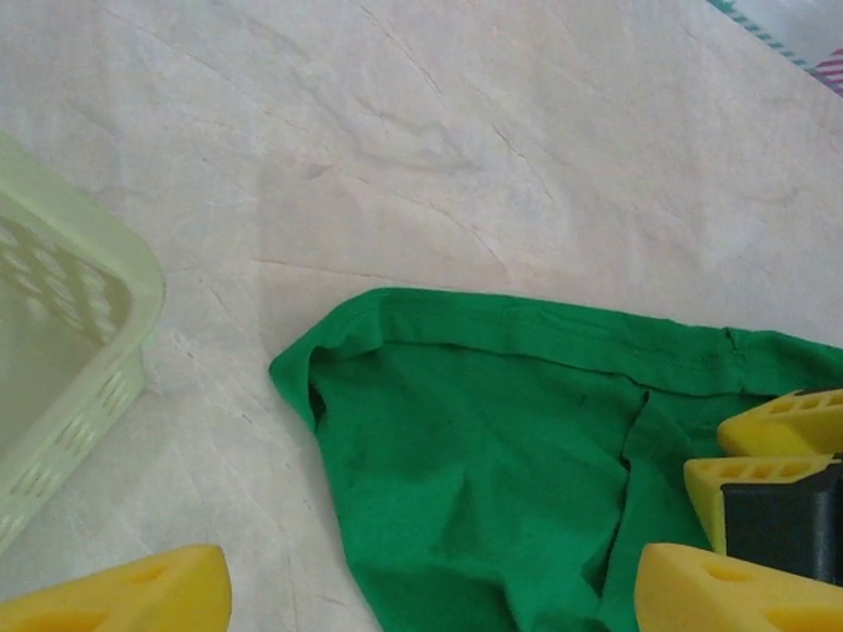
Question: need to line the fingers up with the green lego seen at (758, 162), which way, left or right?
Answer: no green lego in this image

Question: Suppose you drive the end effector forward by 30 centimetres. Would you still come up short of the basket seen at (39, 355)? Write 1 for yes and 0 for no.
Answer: 0

